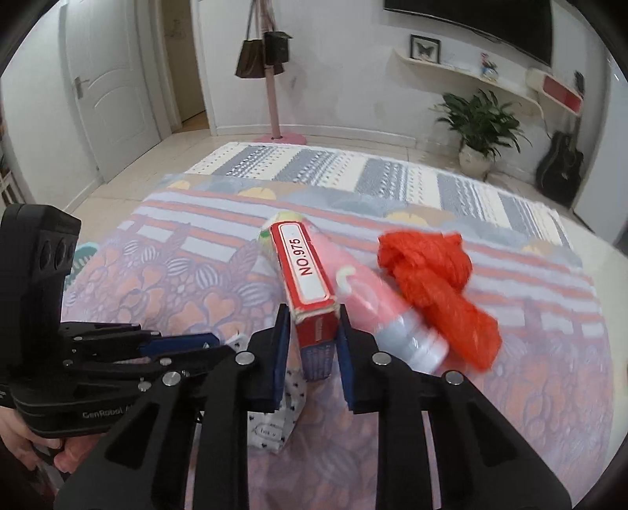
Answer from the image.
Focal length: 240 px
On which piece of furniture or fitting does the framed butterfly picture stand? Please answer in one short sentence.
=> The framed butterfly picture stands on a white wall shelf.
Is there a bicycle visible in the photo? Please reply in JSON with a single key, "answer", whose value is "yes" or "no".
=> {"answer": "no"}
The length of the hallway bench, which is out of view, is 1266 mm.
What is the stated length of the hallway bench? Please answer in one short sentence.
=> The stated length of the hallway bench is 1266 mm.
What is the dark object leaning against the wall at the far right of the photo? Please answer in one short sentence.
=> It is a guitar.
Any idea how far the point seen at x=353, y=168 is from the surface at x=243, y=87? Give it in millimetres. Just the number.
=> 1558
